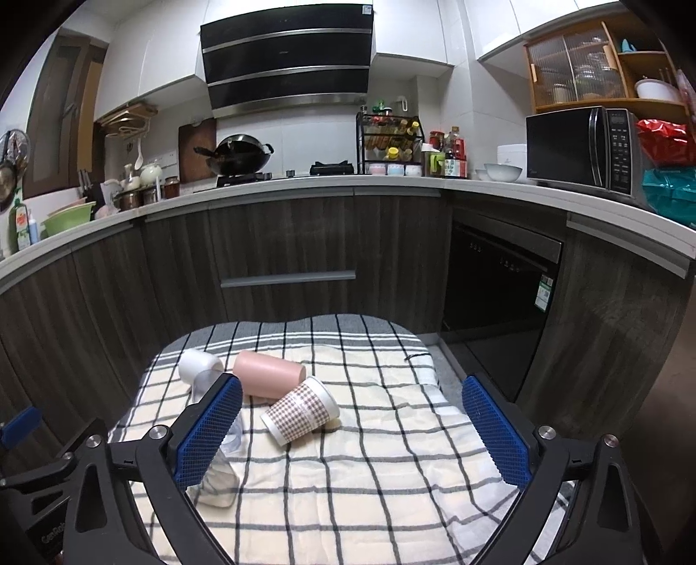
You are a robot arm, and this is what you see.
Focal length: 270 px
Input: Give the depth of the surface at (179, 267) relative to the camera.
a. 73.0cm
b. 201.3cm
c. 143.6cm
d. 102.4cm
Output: d.
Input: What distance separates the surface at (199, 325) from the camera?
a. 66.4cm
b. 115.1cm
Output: b.
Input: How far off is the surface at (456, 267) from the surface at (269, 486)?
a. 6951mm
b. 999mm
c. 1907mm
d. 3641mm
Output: b.
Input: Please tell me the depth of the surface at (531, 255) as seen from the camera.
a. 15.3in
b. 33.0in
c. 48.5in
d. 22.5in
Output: d.
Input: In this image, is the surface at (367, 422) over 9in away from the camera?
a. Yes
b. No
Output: a.
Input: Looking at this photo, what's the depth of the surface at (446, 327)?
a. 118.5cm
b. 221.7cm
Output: a.
